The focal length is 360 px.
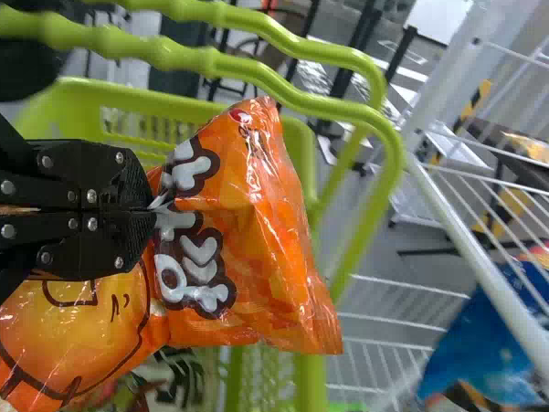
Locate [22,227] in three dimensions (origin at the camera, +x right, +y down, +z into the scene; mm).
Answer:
(-71, 6, 101)

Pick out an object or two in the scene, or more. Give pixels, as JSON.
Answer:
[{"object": "orange snack bag", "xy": [252, 219]}, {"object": "green basket", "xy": [190, 102]}, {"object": "face-printed bag", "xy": [79, 348]}, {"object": "pale packet", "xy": [184, 379]}]

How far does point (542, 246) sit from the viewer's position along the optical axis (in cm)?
32.6

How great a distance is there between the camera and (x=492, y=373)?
0.31m

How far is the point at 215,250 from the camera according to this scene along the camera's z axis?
18.6 cm

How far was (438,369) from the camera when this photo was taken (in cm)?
37.1

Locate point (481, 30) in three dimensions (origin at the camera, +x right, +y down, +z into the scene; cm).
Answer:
(14.6, -12.4, 25.2)

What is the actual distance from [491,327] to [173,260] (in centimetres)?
29.2

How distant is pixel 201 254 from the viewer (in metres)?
0.19

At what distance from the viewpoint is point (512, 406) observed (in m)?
0.29

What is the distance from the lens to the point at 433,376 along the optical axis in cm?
37.2

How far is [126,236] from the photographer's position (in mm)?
154

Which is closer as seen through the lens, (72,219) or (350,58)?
(72,219)

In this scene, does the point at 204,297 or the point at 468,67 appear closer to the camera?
the point at 204,297

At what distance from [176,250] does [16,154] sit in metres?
0.10

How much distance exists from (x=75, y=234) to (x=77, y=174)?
0.02 m

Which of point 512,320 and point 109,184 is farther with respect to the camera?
point 512,320

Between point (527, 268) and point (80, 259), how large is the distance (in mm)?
355
